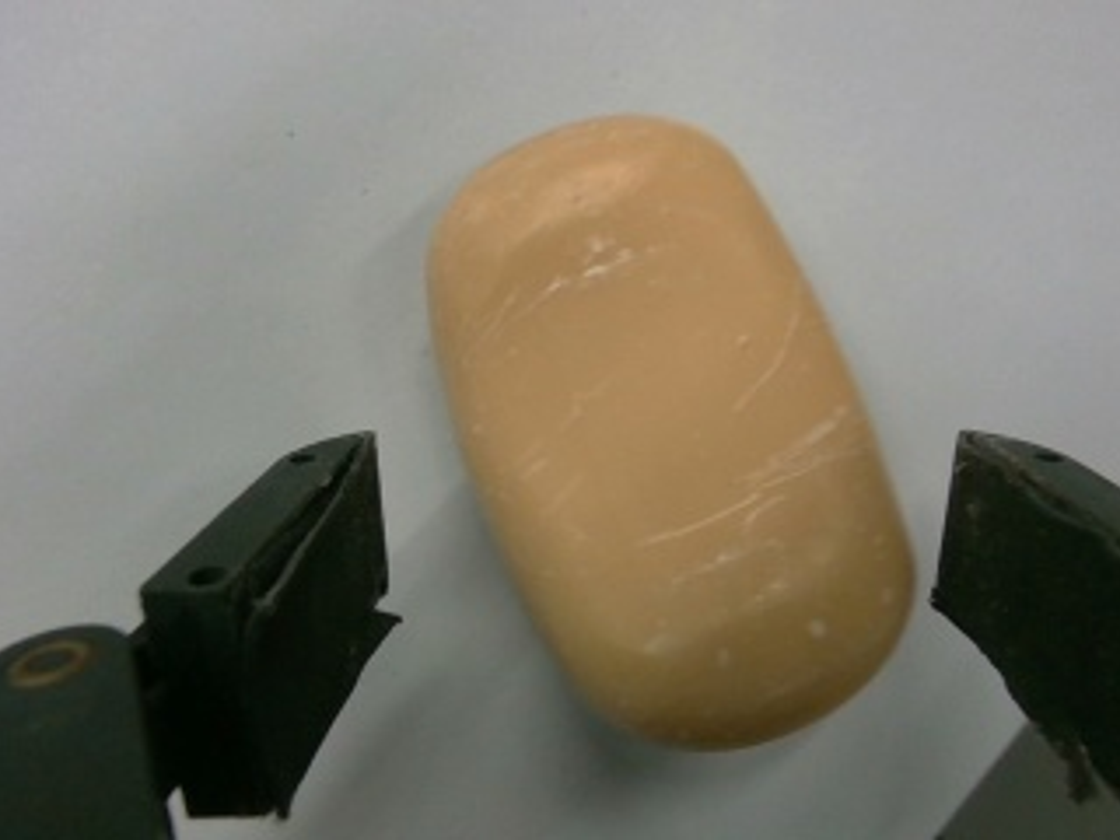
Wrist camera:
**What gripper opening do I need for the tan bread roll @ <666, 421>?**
Close to 5cm.

